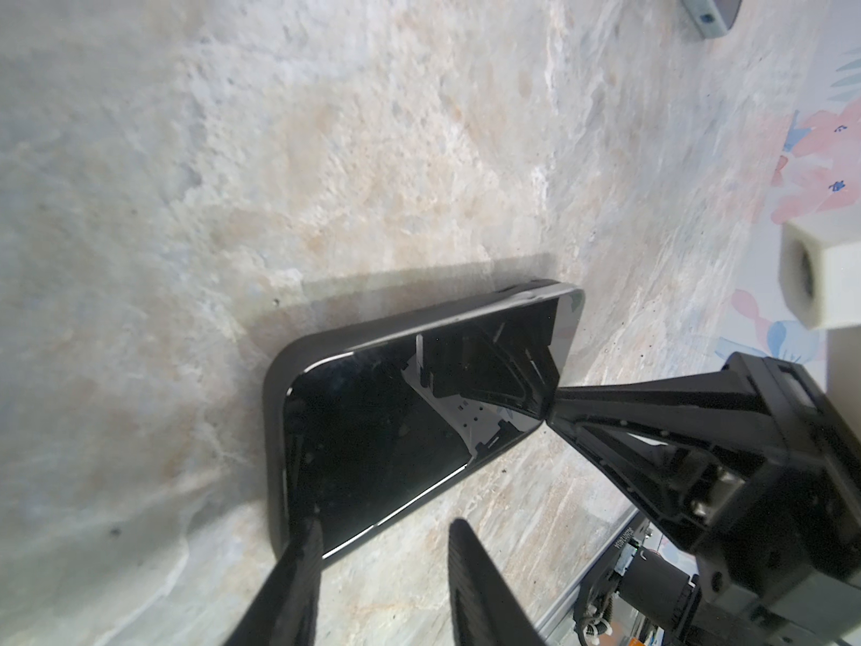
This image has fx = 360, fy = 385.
I need the distance from the fingertips to the phone located at (399, 398). In inches, please. Just the number.
1.4

